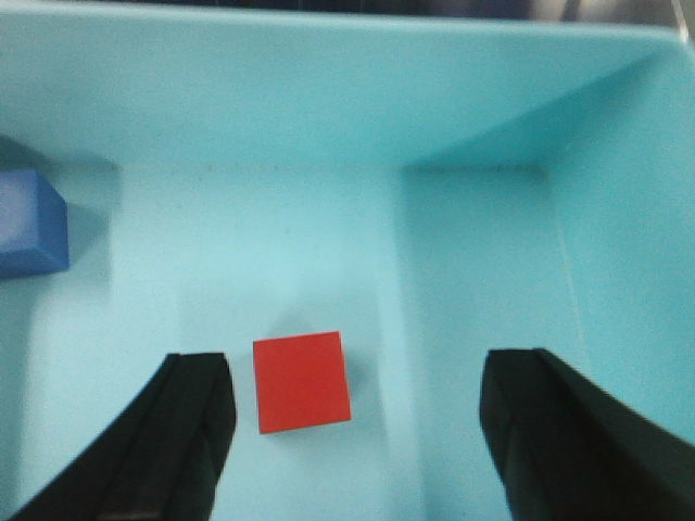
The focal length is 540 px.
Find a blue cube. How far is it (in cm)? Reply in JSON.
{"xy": [27, 223], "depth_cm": 21.7}
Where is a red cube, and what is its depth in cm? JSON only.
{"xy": [302, 380], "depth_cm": 20.8}
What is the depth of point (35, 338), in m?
0.23
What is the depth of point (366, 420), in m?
0.24
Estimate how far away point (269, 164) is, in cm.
27.2
